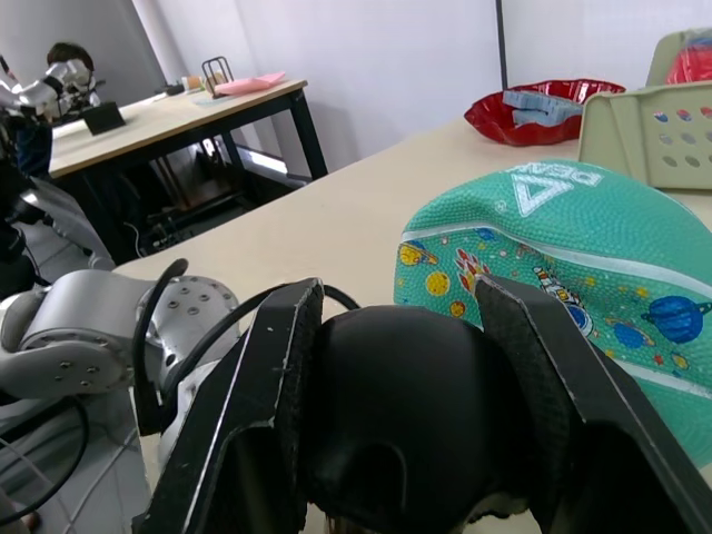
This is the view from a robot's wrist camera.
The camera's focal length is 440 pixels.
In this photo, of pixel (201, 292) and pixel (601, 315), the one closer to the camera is pixel (601, 315).
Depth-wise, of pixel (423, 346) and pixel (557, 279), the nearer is pixel (423, 346).
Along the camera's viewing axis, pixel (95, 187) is 120.6 cm out.
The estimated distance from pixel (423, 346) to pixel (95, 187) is 137.5 cm.
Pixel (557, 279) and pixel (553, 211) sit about 2.9 cm from each other.
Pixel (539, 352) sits 6.5 cm from the camera.
